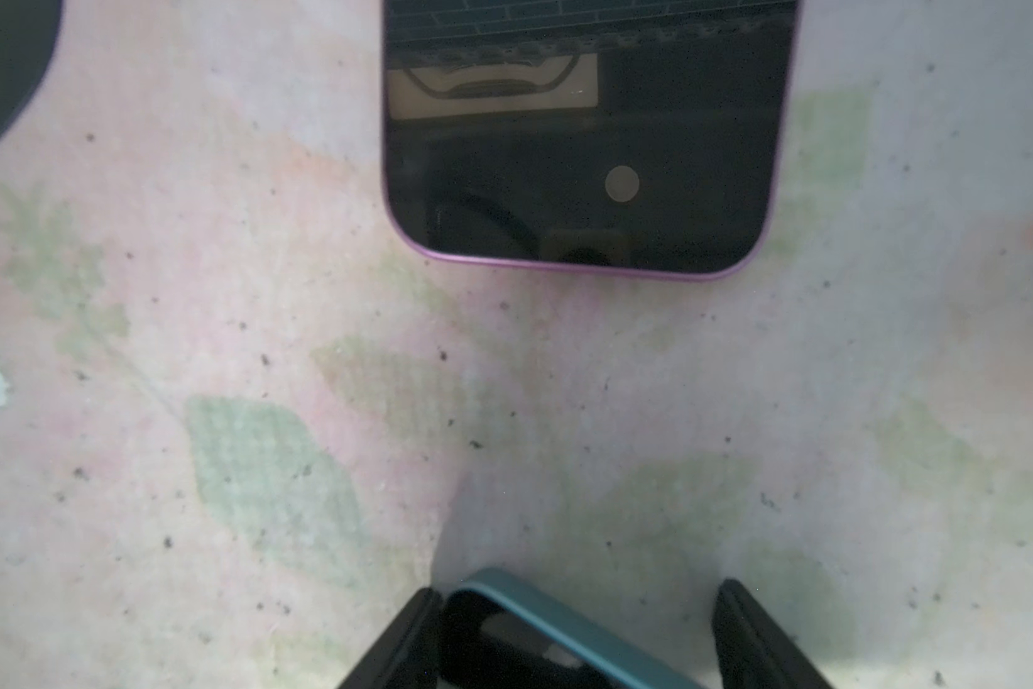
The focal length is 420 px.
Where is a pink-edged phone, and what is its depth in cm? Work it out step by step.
Location: (585, 92)
Opposite edges: (384, 123), (781, 123)
Size in pixels = 781 - 384 = 397 px
Physical size ≈ 7.0 cm
Distance from the camera = focal length · physical size / size in pixels = 420 · 7.0 / 397 = 7.4 cm
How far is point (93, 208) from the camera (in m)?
0.085
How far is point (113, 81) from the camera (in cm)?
8.2
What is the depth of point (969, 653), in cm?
9.7
